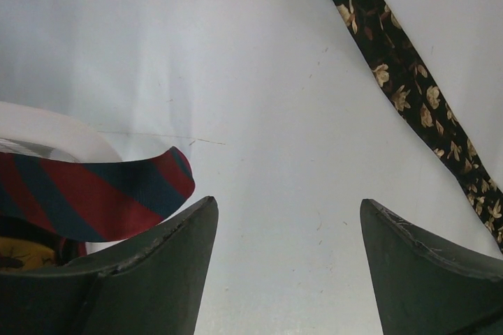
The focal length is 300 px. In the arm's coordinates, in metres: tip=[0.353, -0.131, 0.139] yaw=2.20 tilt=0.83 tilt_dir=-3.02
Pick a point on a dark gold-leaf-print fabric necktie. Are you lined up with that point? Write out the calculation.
Dark gold-leaf-print fabric necktie: pixel (407, 84)
Spot straight below the gripper: (216, 164)
Error right in the picture ≈ 0.216 m
Error up in the picture ≈ 0.078 m
Picture right, in the arm's axes = (cos(yaw), sin(yaw)) = (cos(2.20), sin(2.20)) = (-0.589, 0.808)
Picture up, in the arm's axes = (-sin(yaw), cos(yaw)) = (-0.808, -0.589)
Move = error right · picture right + error up · picture up = 0.216 · (-0.589, 0.808) + 0.078 · (-0.808, -0.589) = (-0.190, 0.129) m
New position = tip + move = (0.353, -0.131) + (-0.190, 0.129) = (0.163, -0.002) m
Length of the move = √((-0.190)² + 0.129²) = 0.230 m
Lined up (within 0.02 m)? 0.230 ≥ 0.02, so no
